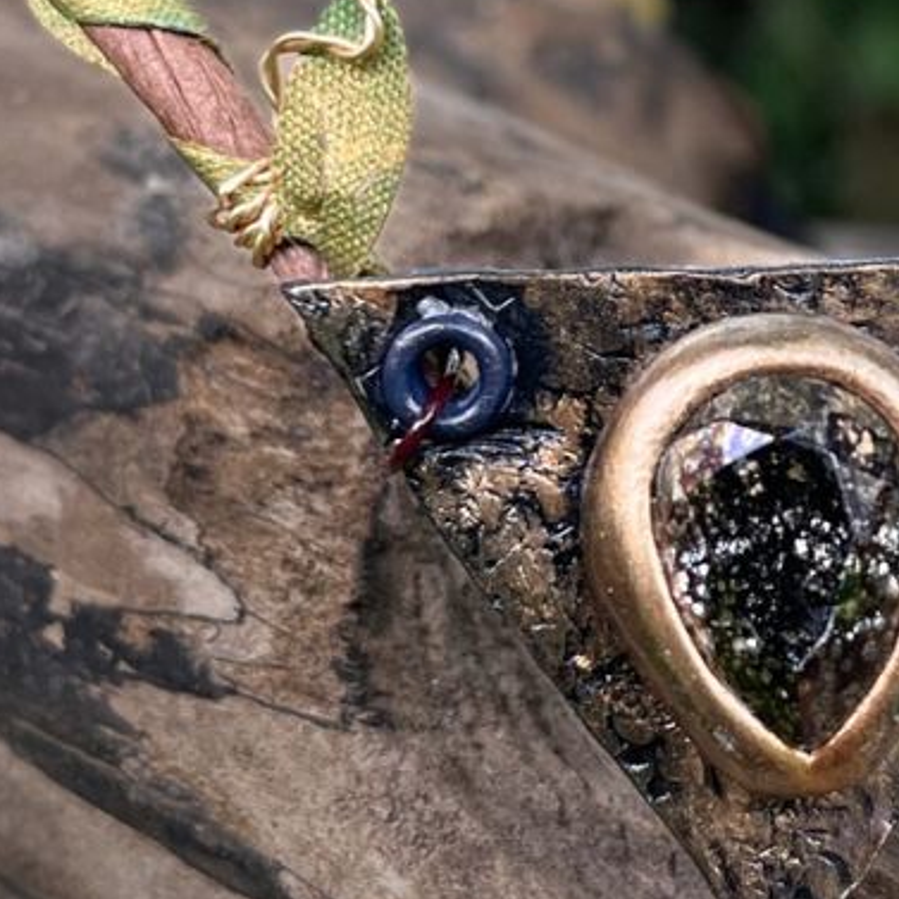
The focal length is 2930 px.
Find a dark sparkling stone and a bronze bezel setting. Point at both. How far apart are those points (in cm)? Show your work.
Dark sparkling stone: at (790, 544), depth: about 16.5 cm
Bronze bezel setting: at (654, 594), depth: about 16.5 cm
Offset in the image plane: about 0.8 cm
Depth offset = 16.5 - 16.5 = 0.0 cm
Straight-line distance = sqrt(offset in the image plane^2 + depth offset^2) = sqrt(0.8^2 + 0.0^2) = 0.8 cm
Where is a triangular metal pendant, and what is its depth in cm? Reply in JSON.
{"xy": [771, 509], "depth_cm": 16.4}
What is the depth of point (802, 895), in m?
0.171
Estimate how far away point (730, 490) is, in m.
0.164
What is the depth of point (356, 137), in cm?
17.9
